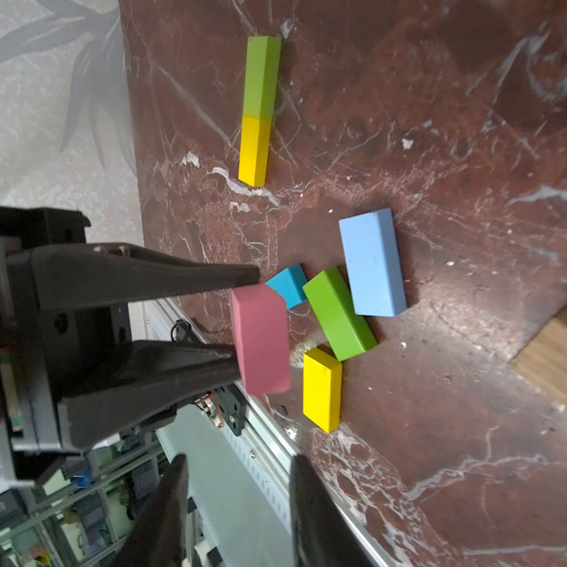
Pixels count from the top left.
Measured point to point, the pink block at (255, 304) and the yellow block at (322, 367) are 7.1 inches apart.
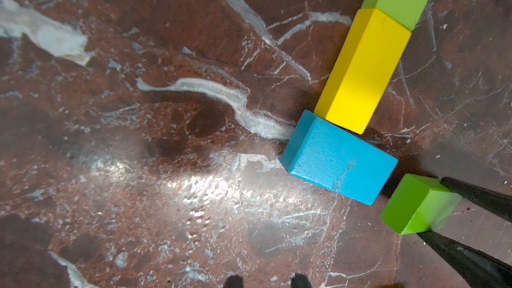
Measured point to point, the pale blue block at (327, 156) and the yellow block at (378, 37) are 2.2 inches apart.
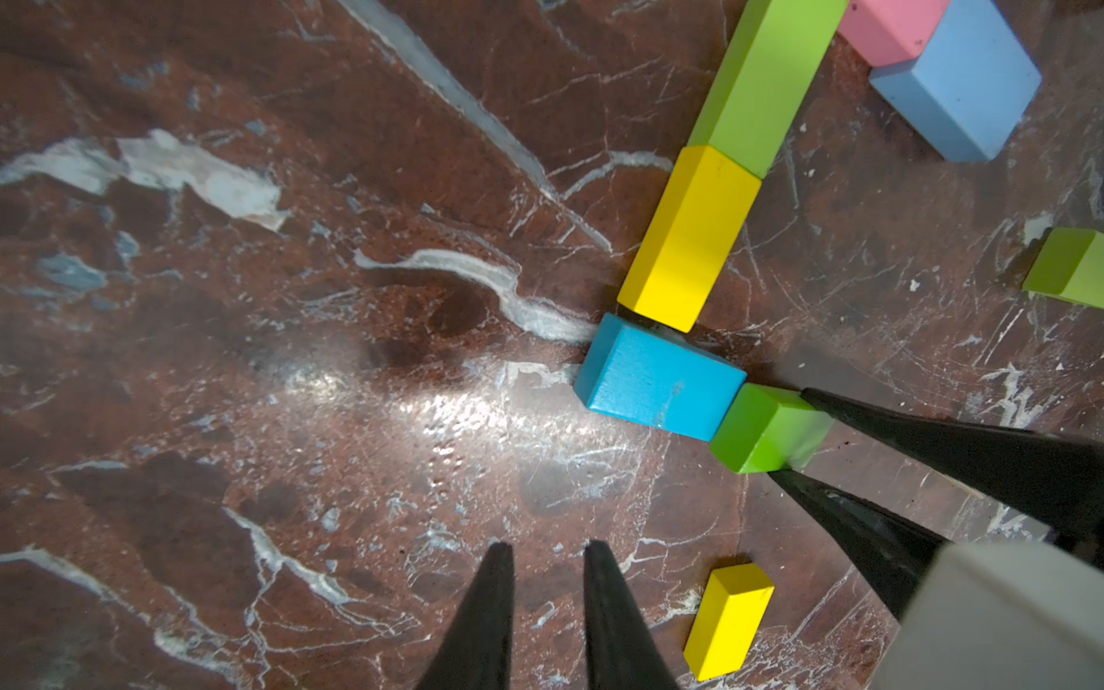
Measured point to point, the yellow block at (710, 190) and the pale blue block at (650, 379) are 2.3 inches apart.
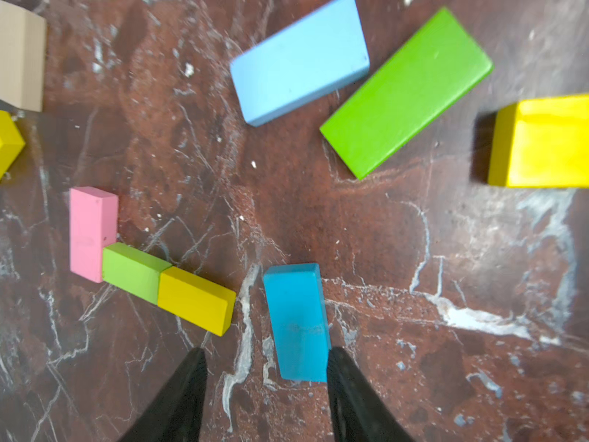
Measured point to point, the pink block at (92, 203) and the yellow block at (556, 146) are 9.3 inches apart.
